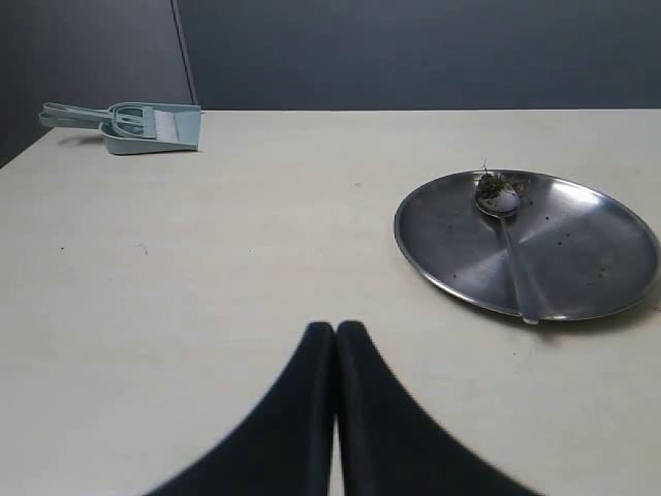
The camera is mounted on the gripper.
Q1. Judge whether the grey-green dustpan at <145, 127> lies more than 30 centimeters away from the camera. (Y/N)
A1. Y.

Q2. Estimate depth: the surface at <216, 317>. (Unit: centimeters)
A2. 37.0

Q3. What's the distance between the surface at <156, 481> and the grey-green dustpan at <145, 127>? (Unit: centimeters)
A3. 44.9

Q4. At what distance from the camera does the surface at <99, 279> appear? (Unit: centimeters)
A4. 40.9

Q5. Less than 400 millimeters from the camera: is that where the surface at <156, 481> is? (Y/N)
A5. Y.

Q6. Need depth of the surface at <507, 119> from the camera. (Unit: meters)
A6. 0.640

